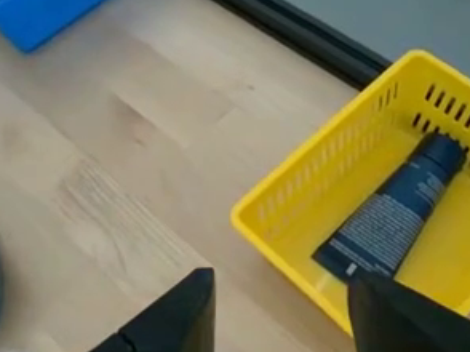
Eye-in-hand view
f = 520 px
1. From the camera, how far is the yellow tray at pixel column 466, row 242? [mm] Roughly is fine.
297
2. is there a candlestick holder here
no
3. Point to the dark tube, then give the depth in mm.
column 389, row 221, 293mm
